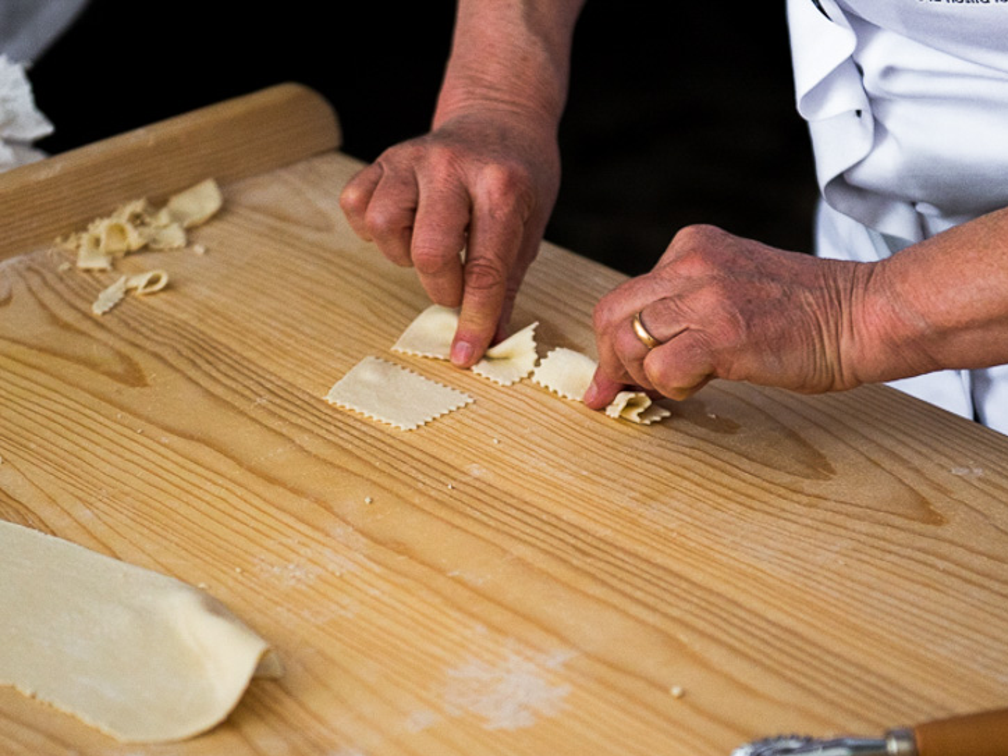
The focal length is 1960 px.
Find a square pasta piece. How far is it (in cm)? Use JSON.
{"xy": [394, 394], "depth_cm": 97.8}
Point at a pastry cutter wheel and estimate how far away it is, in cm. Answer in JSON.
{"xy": [954, 742], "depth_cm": 76.4}
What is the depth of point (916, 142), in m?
1.023
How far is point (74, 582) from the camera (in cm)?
85.0
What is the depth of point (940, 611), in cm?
84.2
